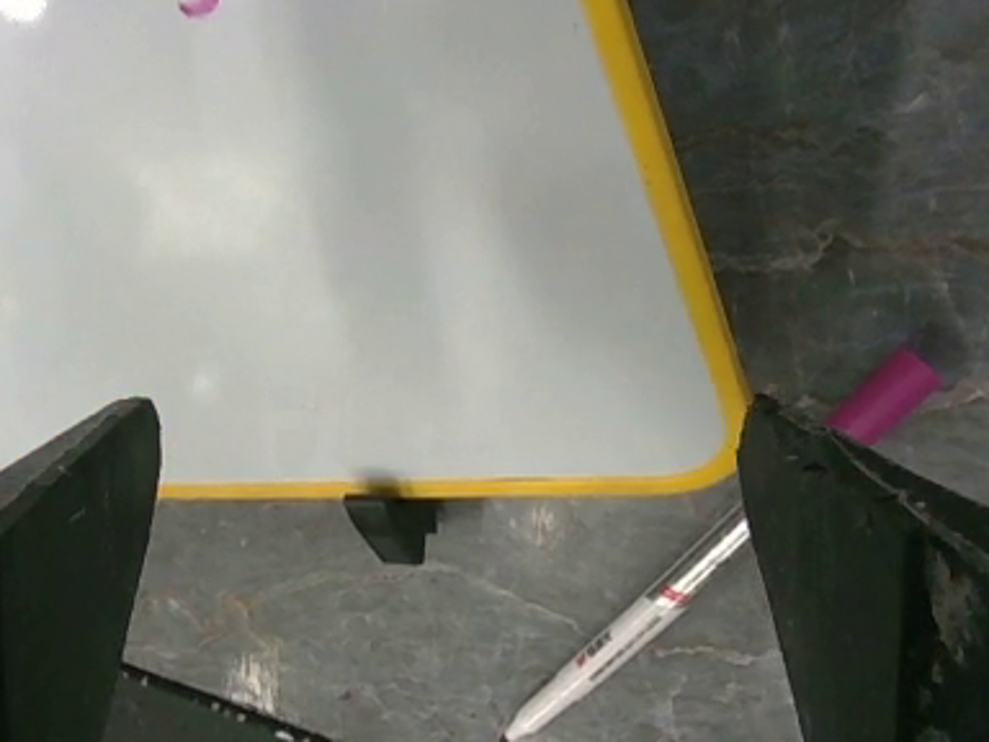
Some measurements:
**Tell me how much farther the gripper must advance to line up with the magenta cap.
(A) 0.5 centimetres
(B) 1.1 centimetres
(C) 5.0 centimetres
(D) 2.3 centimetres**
C

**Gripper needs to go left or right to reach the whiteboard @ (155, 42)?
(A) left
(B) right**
A

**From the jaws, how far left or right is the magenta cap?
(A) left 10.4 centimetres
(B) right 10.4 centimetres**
B

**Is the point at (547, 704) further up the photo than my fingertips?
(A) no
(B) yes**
A

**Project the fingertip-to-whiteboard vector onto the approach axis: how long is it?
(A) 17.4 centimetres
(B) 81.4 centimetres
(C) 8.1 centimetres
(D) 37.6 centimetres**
C

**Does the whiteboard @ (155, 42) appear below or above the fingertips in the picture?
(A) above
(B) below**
A

